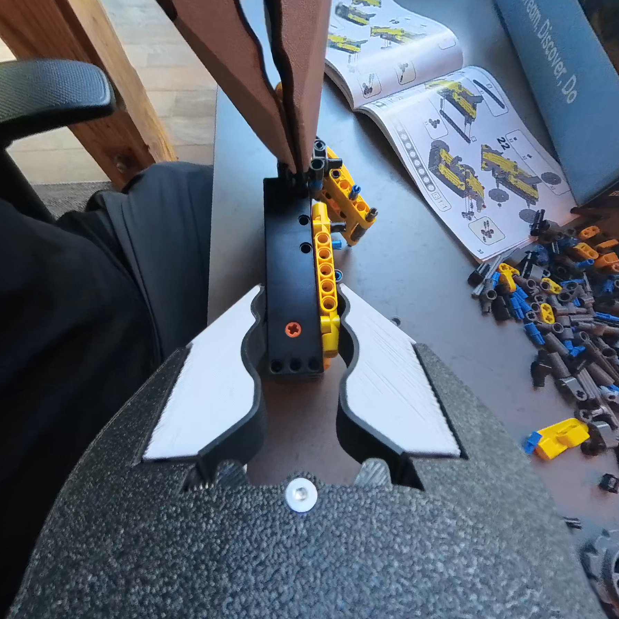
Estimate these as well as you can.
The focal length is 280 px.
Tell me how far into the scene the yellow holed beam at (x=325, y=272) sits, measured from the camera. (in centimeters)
13.5 centimeters

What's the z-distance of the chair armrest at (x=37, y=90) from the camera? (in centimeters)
27.6 centimeters

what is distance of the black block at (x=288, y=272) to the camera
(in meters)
0.133 meters

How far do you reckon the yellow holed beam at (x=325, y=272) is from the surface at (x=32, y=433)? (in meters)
0.191 meters

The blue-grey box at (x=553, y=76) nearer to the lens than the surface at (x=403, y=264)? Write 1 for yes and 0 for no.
0

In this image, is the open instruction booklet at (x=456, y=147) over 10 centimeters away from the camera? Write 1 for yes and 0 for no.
1

